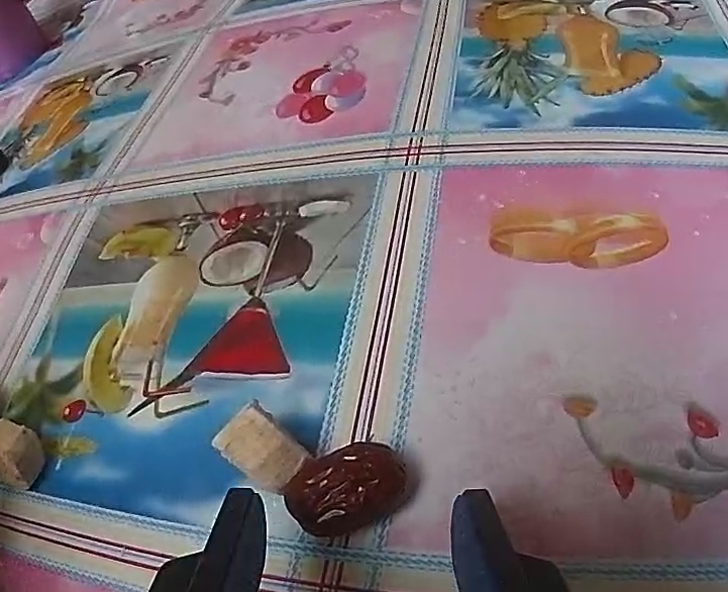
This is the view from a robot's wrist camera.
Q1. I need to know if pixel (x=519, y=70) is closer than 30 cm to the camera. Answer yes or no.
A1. Yes.

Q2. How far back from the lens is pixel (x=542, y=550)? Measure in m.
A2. 0.125 m.

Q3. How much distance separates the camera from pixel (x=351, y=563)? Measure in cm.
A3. 13.4 cm.

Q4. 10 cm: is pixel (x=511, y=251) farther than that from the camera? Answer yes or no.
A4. Yes.

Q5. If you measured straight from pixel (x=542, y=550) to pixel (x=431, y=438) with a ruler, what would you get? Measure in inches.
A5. 1.6 in.

